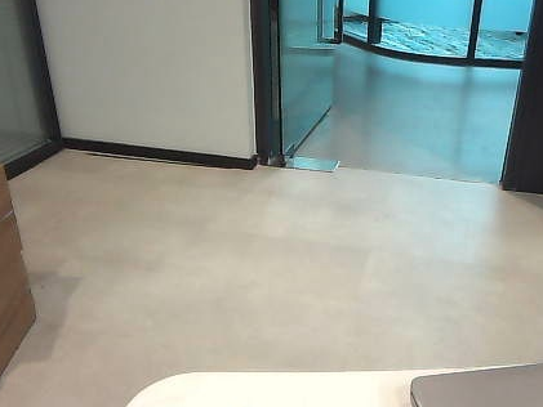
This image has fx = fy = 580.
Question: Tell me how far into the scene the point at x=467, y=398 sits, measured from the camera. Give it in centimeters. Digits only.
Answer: 39.2

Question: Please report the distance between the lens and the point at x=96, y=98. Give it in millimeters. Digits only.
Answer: 2683

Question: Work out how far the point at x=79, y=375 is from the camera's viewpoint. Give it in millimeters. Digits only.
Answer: 1444

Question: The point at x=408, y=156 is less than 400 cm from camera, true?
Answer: yes

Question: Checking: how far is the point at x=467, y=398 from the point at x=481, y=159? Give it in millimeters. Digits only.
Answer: 2390

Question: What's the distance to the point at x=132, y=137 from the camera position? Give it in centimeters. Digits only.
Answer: 271.3

